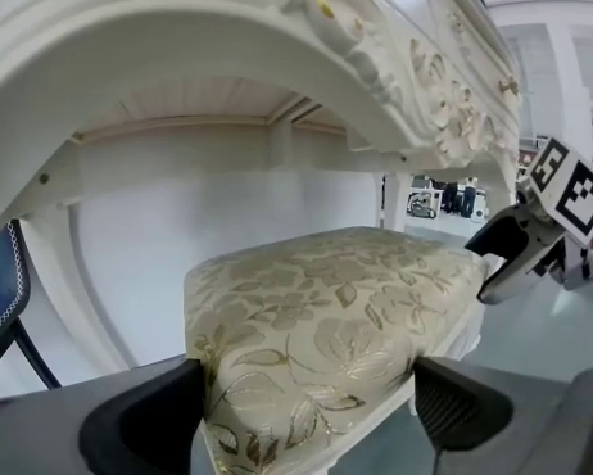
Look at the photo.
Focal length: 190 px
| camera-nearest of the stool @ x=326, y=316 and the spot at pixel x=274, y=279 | The stool @ x=326, y=316. |
